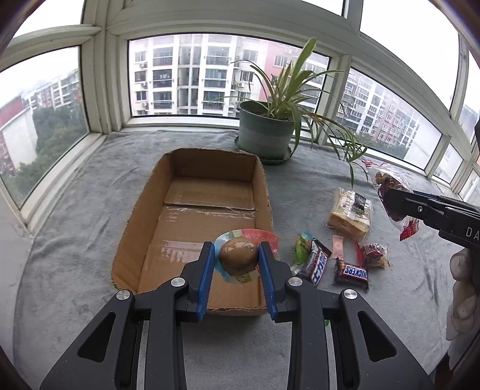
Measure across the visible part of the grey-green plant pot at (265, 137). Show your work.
Actual size: about 12.3 cm
Opposite edges: (239, 121), (288, 145)
Size in pixels = sqrt((288 - 239)^2 + (145 - 121)^2) = 55 px
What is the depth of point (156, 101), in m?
0.497
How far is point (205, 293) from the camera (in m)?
0.075
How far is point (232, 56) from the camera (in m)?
0.414
